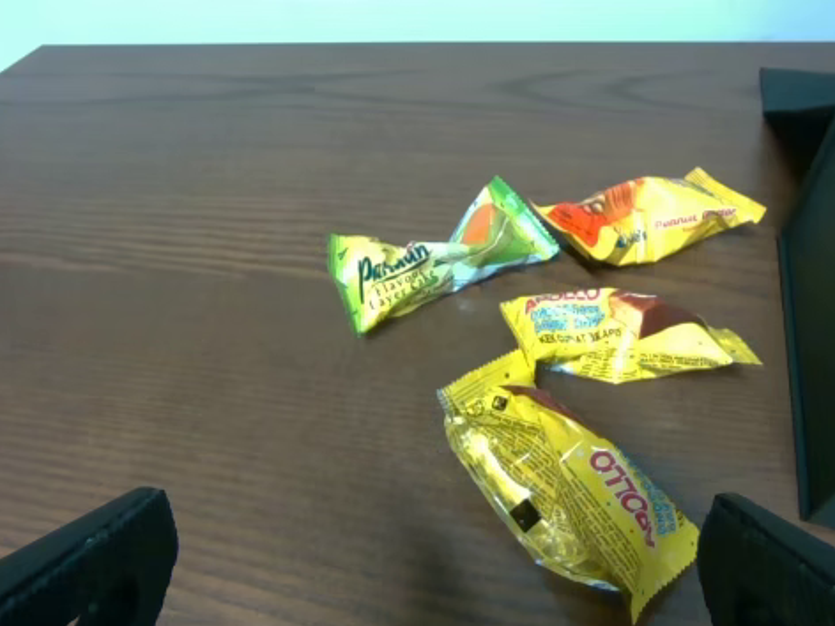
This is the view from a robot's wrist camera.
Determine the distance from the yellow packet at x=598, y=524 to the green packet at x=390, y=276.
Close to 154 mm.
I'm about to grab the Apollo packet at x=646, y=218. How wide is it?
I'd say 44 mm.
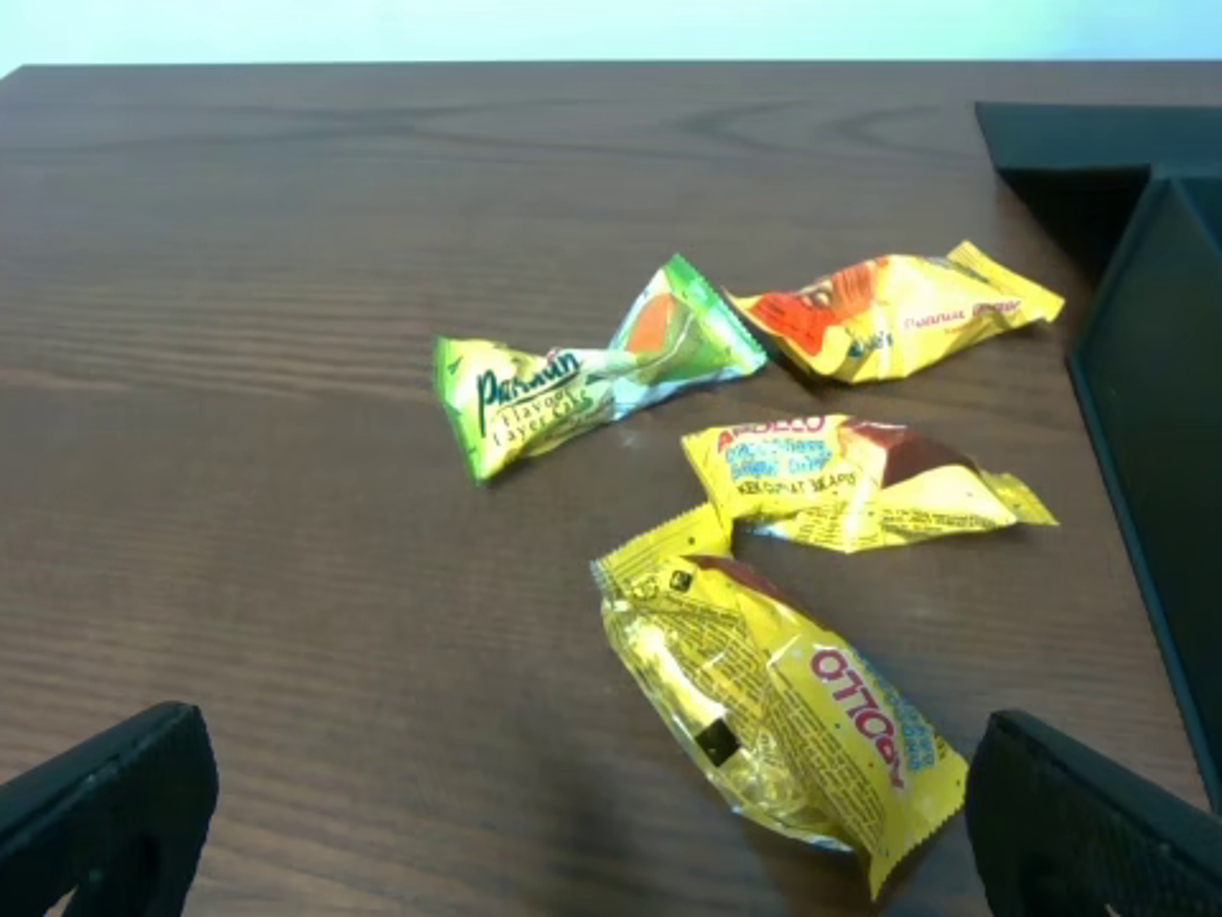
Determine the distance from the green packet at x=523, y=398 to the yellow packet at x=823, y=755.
Close to 154 mm.
